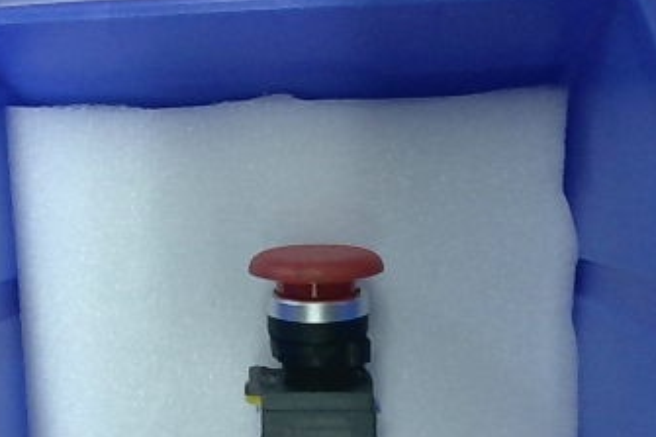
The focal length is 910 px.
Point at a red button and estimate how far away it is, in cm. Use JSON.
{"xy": [308, 273], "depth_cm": 24.3}
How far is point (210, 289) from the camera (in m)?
0.282
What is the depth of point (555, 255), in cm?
27.3
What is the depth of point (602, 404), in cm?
25.6
